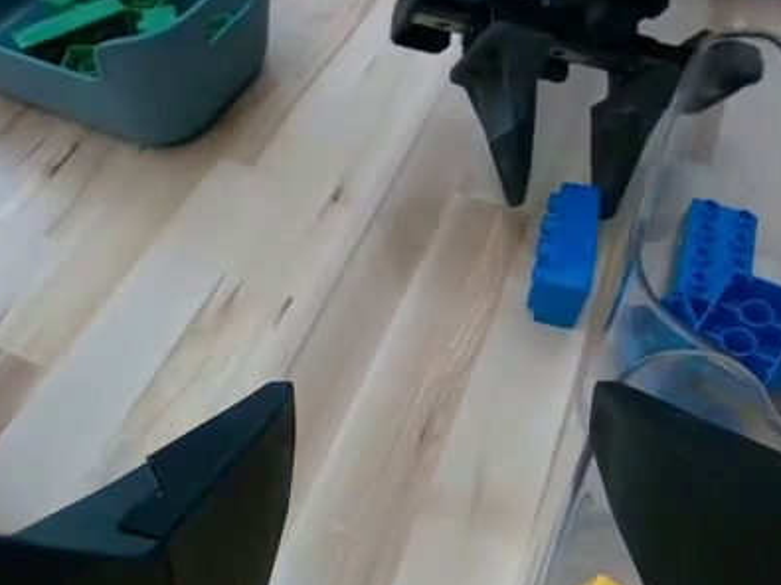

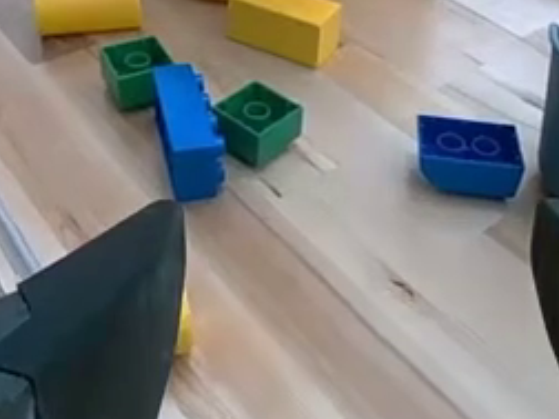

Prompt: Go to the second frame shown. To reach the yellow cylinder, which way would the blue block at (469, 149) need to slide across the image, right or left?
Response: left

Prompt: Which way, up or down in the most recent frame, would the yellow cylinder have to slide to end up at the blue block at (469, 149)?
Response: down

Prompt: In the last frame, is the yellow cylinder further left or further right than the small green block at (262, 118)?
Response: left

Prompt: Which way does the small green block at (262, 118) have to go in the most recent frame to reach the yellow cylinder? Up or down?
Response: up

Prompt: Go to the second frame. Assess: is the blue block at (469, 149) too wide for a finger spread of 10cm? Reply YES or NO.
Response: NO.

